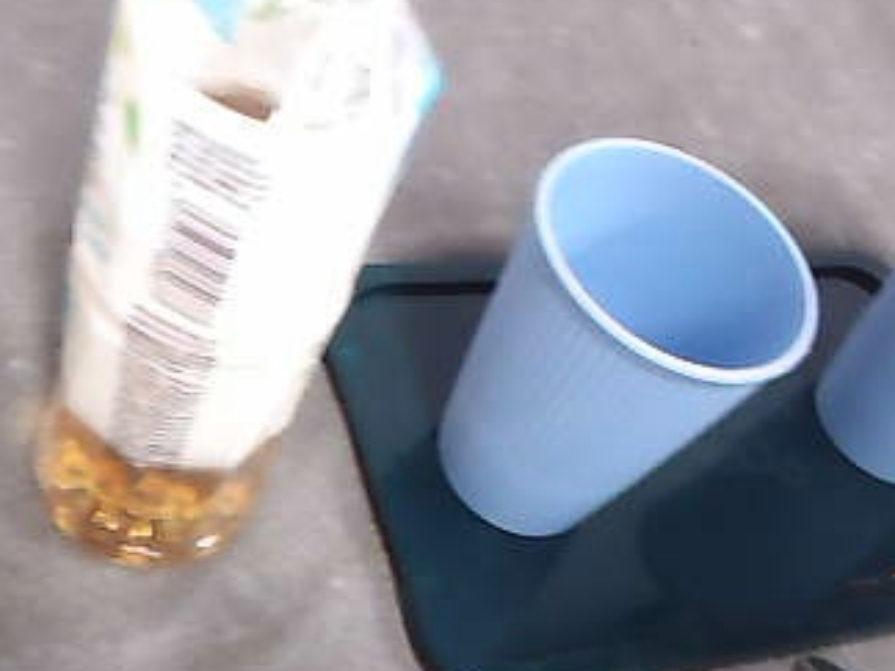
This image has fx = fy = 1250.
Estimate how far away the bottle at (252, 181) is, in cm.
24.7
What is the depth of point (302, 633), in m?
0.36
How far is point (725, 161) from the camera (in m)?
0.55
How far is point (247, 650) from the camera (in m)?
0.35
